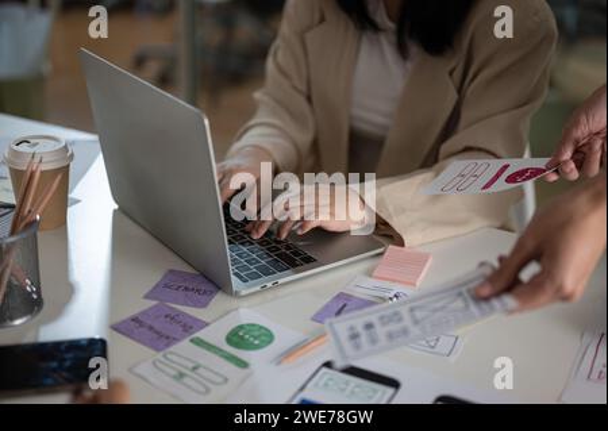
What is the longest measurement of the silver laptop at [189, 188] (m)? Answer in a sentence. Tip to tip, the silver laptop at [189, 188] measures about 0.341 meters.
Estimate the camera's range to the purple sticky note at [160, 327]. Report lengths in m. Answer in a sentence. In this image, the depth of the purple sticky note at [160, 327] is roughly 1.174 meters.
